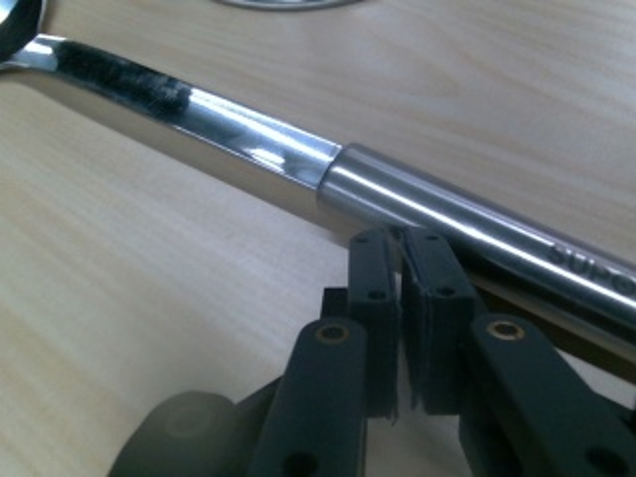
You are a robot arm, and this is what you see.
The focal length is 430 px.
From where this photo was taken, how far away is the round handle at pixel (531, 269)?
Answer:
about 8.7 centimetres
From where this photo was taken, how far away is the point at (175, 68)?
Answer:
about 16.6 centimetres
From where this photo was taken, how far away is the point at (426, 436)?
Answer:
about 9.3 centimetres
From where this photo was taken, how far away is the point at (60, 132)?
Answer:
about 16.0 centimetres
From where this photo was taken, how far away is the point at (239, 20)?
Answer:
about 17.2 centimetres
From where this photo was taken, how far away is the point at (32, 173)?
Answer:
about 15.4 centimetres
